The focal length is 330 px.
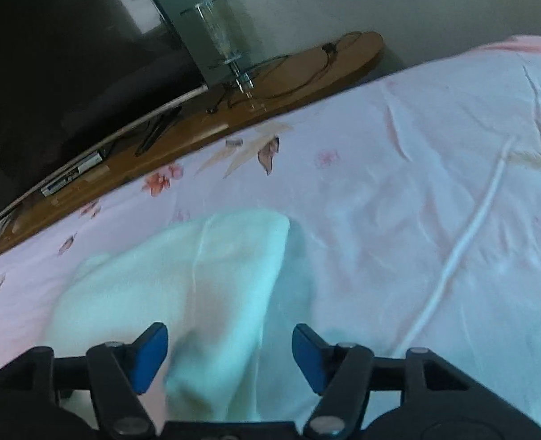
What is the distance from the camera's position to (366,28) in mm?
910

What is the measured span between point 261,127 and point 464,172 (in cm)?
24.9

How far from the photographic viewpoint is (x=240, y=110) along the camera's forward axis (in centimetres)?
74.2

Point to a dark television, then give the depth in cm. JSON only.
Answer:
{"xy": [39, 64], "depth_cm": 67.7}

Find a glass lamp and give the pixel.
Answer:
[217, 33]

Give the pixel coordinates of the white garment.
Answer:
(195,288)

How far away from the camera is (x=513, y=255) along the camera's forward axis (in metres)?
0.160

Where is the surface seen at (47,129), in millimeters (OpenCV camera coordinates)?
(-653, -289, 807)

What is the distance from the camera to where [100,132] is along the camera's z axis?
0.845 m

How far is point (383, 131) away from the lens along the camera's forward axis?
0.991 ft

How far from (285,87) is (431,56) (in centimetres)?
61.9

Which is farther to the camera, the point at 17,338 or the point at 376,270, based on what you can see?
the point at 17,338

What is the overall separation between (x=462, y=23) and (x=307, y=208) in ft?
3.686

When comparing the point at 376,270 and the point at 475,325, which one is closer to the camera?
the point at 475,325

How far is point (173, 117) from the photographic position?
87.0cm

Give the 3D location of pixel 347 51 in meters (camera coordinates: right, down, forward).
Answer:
(0.215, -0.453, 0.800)

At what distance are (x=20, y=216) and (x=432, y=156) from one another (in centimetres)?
130.5

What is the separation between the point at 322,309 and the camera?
18.8cm

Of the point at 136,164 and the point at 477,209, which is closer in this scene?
the point at 477,209

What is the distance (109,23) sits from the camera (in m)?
0.650
